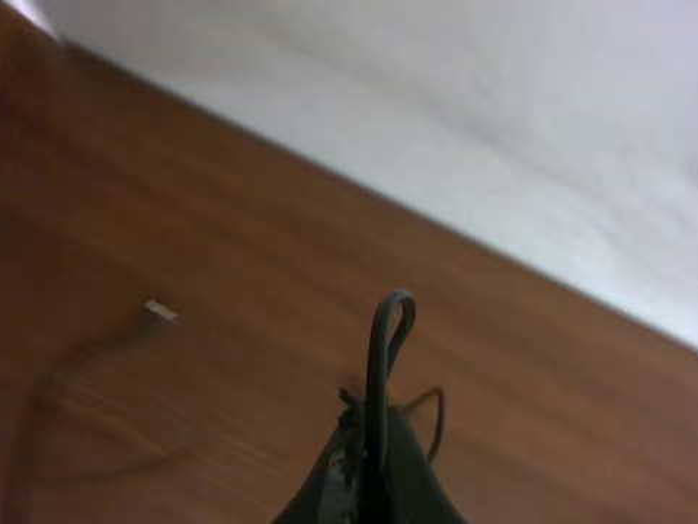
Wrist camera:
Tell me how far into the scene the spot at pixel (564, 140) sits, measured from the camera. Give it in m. ~0.265 metres
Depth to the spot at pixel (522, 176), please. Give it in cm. ~30.7 centimetres
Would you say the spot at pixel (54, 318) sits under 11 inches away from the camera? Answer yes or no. no
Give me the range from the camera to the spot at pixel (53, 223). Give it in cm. ~41.0 centimetres
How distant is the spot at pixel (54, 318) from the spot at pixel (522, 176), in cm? ~36.5 centimetres
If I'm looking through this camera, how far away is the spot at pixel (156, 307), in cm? ~38.9 centimetres
